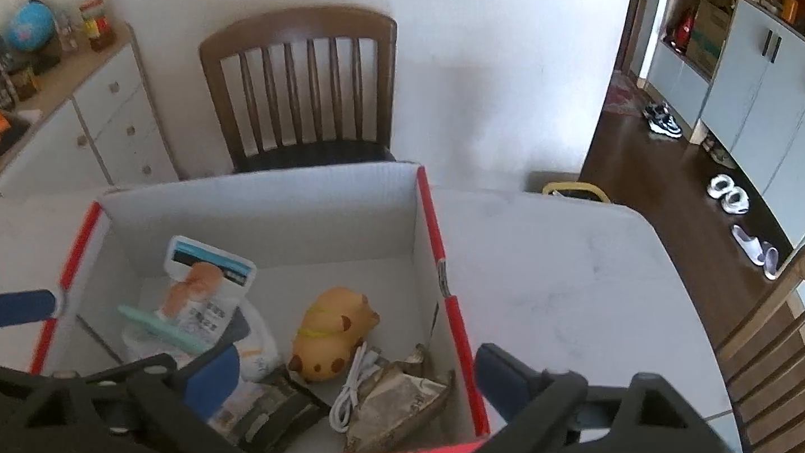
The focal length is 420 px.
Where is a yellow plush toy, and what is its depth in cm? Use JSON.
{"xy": [335, 324], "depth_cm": 29.6}
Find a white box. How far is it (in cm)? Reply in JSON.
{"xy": [360, 228], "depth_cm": 36.0}
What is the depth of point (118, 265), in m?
0.337
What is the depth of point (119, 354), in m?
0.318
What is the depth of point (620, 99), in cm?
210.5
